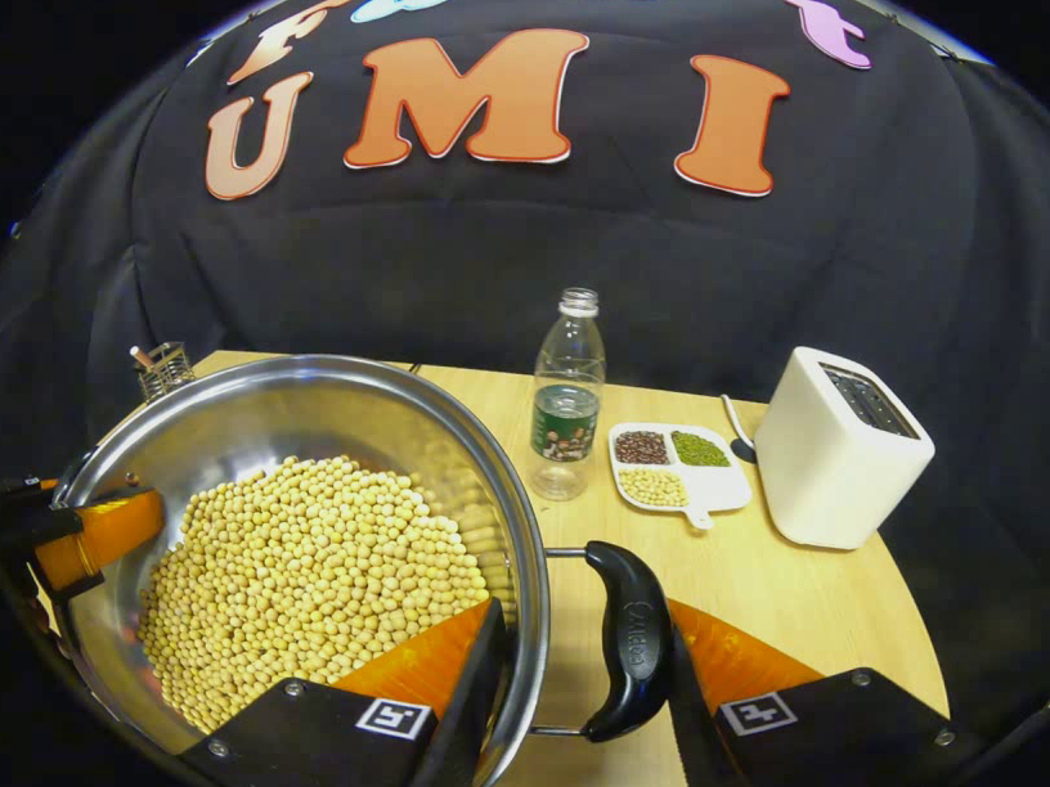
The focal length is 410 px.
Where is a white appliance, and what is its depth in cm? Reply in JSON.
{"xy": [844, 448], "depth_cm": 30.0}
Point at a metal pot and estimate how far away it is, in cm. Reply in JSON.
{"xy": [295, 405], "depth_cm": 20.5}
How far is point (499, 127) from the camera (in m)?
0.440
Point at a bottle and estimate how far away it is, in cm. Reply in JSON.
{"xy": [570, 370], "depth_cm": 32.8}
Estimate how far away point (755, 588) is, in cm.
32.2
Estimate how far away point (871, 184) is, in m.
0.437
